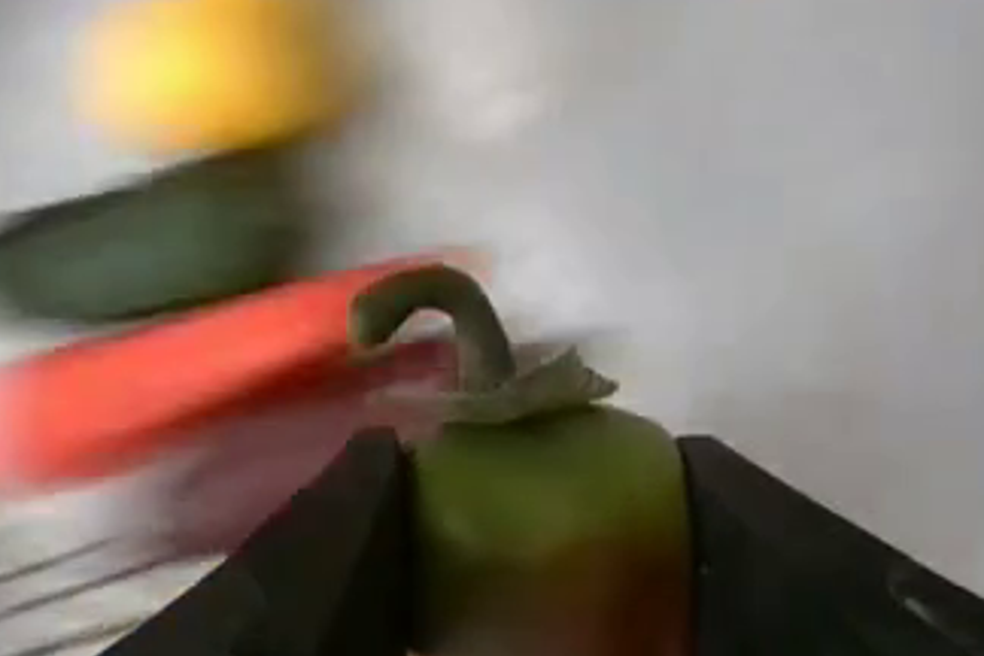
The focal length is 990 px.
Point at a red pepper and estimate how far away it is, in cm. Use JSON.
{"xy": [533, 596], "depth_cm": 9.1}
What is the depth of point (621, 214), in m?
0.26
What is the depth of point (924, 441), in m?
0.23
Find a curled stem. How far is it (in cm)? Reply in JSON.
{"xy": [478, 326], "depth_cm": 13.1}
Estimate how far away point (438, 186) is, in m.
0.28
